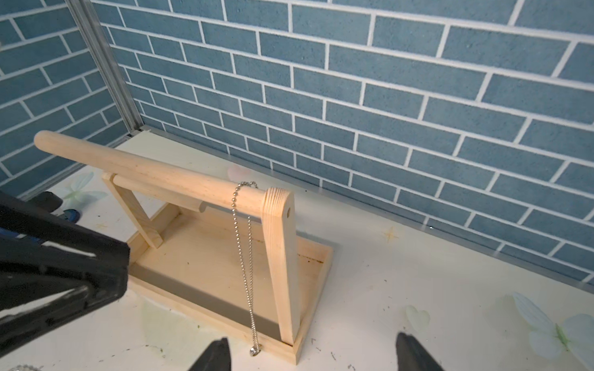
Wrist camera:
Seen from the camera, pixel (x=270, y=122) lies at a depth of 55.7cm.
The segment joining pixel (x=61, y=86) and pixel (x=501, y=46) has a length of 81.1cm.
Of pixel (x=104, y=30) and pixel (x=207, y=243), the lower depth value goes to pixel (x=207, y=243).
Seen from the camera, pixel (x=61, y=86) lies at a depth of 61.6cm.
